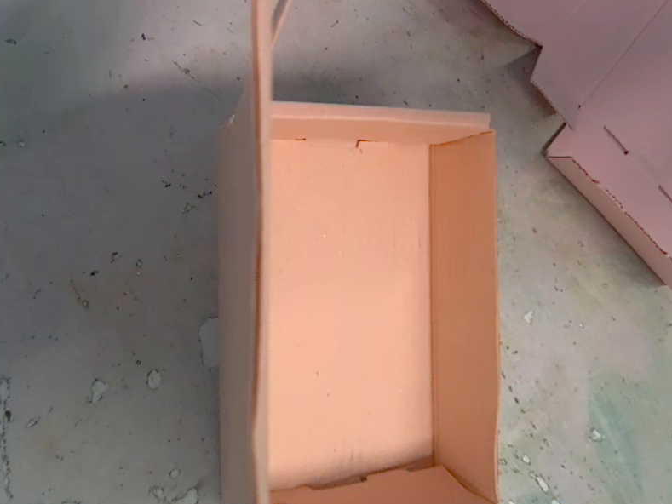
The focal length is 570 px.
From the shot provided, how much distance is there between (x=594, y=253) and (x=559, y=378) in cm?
7.1

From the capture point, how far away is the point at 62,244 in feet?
0.79

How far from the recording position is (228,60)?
0.29m

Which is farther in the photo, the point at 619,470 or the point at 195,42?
the point at 619,470

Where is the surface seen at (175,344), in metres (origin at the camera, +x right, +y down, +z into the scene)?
(-0.073, 0.038, 0.251)

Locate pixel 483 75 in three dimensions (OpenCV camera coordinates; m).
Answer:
(0.083, -0.096, 0.342)

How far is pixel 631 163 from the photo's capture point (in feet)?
1.20

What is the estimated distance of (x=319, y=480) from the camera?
0.846ft

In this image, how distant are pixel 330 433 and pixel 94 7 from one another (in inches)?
8.72

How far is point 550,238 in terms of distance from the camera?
13.24 inches

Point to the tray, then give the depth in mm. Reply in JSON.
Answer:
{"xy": [346, 299], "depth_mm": 259}

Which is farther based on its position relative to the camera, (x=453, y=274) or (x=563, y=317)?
(x=563, y=317)

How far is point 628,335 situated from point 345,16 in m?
0.23

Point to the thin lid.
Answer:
(263, 177)

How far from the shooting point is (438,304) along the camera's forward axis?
273mm

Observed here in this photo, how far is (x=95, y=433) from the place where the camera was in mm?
234

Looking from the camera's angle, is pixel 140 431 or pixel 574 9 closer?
pixel 140 431

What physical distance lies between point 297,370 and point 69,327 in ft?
0.33

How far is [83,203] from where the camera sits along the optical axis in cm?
24.7
